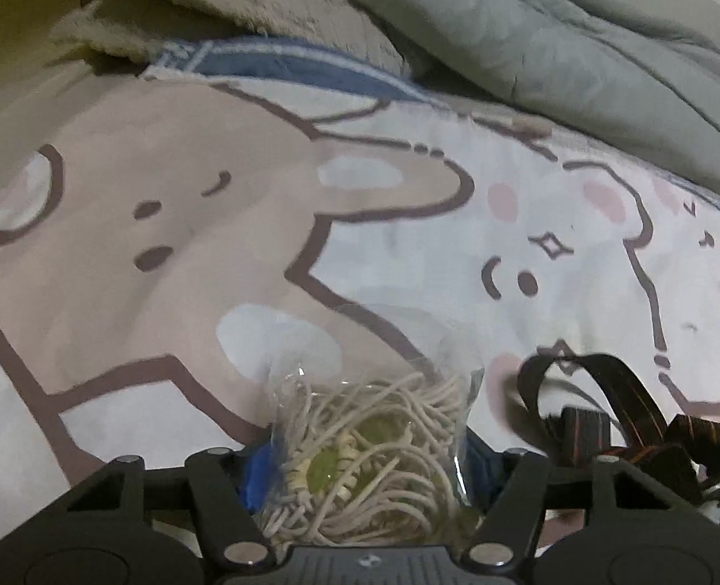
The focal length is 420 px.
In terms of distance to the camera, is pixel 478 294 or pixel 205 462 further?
pixel 478 294

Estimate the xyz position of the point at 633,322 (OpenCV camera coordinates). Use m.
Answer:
(0.189, 0.016, 0.243)

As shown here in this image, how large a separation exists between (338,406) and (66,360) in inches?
5.25

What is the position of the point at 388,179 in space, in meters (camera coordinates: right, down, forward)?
(0.021, -0.087, 0.311)

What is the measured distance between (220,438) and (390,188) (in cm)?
21.5

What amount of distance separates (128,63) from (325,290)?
1.600 ft

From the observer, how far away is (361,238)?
0.27 meters

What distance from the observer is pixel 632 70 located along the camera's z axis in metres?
0.47

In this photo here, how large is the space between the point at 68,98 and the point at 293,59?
28.6 cm

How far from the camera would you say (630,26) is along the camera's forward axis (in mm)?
615

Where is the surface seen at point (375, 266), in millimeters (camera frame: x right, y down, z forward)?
(9, -16, 251)

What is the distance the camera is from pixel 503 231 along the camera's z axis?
291 millimetres

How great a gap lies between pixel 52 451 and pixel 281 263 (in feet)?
0.52

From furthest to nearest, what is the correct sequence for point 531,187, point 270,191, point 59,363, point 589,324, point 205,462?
point 531,187 → point 270,191 → point 589,324 → point 59,363 → point 205,462

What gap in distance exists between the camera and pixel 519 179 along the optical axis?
33.0cm

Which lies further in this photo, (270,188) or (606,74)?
(606,74)

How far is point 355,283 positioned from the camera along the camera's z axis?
23.8 cm

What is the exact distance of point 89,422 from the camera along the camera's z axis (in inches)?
5.50

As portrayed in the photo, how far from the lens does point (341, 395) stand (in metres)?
0.13

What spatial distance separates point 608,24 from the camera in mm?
533

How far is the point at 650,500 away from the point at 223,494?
90 millimetres

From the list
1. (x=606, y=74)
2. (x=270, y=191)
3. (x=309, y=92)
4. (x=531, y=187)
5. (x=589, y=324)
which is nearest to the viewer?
(x=589, y=324)

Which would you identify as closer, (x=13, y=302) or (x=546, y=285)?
(x=13, y=302)
